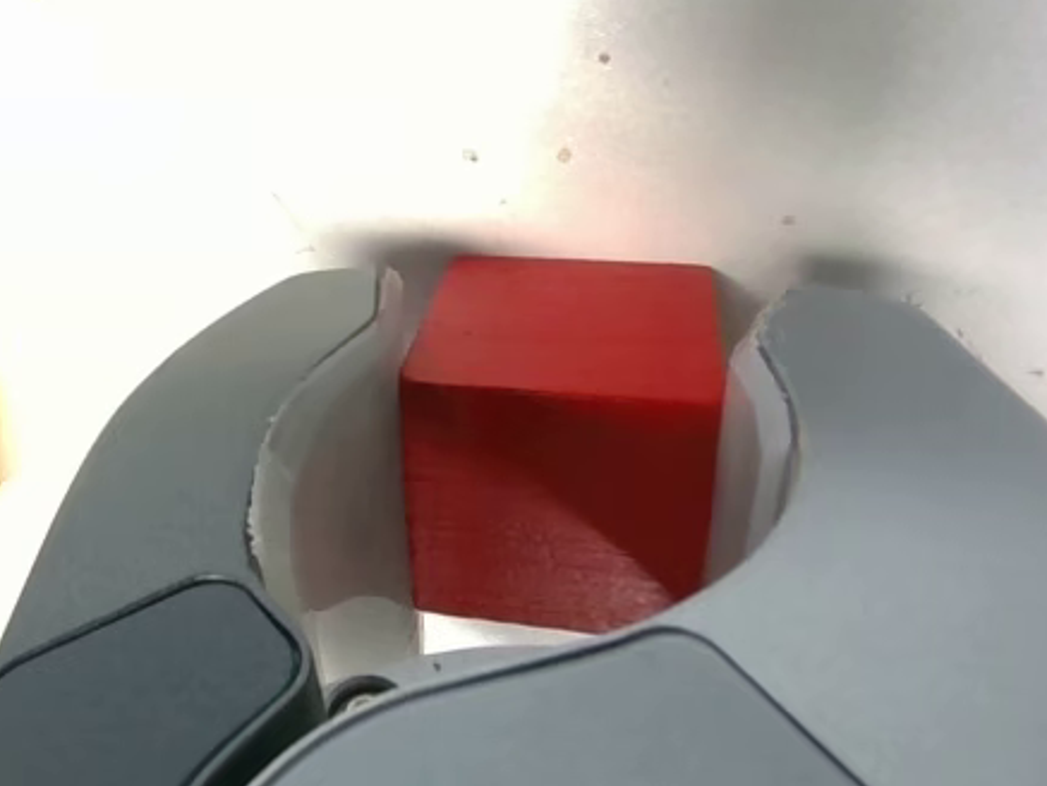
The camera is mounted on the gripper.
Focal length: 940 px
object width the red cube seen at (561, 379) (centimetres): 3.8
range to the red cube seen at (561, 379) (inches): 4.5
